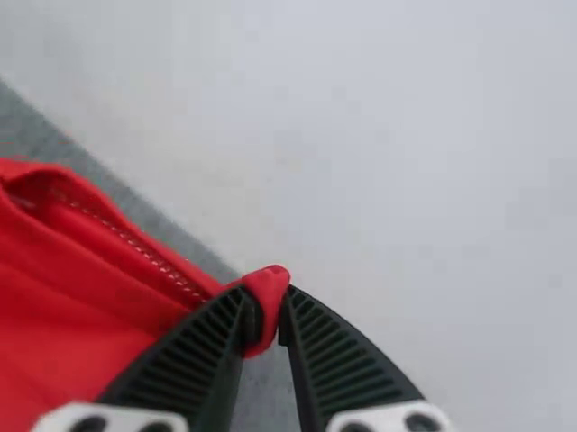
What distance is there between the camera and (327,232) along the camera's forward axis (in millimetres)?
389

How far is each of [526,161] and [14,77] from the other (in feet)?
1.345

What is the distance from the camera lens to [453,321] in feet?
1.450

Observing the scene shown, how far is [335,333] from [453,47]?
0.788 feet

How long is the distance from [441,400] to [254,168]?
40.7 cm

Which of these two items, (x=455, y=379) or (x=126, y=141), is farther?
(x=455, y=379)

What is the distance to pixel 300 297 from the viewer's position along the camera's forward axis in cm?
12.2

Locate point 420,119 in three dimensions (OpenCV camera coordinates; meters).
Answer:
(0.092, -0.073, 0.305)

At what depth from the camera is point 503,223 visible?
0.353 metres

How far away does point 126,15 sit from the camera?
287mm

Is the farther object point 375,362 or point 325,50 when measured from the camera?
point 325,50

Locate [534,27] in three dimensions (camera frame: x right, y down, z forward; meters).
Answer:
(0.149, -0.120, 0.256)

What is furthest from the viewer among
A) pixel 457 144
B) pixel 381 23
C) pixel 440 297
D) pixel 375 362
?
pixel 440 297

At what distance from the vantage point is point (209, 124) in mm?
334

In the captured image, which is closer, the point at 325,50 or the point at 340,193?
the point at 325,50

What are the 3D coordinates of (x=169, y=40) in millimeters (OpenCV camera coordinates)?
(-92, -127, 294)

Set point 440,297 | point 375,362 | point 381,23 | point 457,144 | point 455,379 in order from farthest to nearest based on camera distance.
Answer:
1. point 455,379
2. point 440,297
3. point 457,144
4. point 381,23
5. point 375,362

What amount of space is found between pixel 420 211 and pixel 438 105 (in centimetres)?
9.9

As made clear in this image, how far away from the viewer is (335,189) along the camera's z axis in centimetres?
35.7

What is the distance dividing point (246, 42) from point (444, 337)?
0.372m

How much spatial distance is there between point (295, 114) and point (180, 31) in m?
0.100

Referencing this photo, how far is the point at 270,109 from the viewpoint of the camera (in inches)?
12.49

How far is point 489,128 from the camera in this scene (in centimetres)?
30.3
